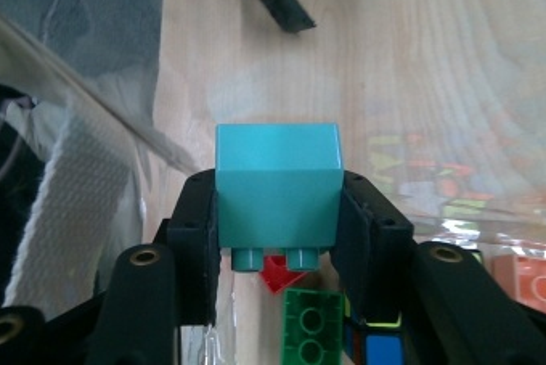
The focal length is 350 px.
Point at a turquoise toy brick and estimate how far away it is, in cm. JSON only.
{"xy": [278, 159], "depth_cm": 9.6}
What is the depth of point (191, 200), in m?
0.09
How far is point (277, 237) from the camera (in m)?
0.10
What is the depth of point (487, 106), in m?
0.23
